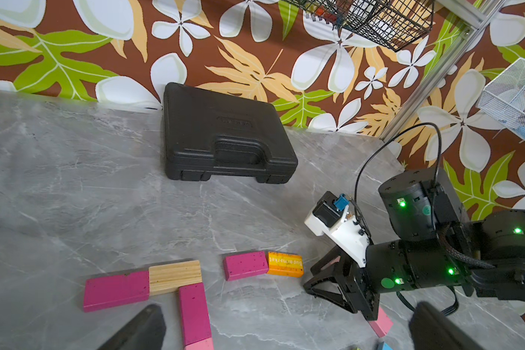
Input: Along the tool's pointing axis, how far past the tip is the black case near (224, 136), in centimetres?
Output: 35.9 centimetres.
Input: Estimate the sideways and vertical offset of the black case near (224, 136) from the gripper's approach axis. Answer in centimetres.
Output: Left by 10.7 centimetres, down by 5.3 centimetres.
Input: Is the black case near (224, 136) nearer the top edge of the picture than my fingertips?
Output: Yes.
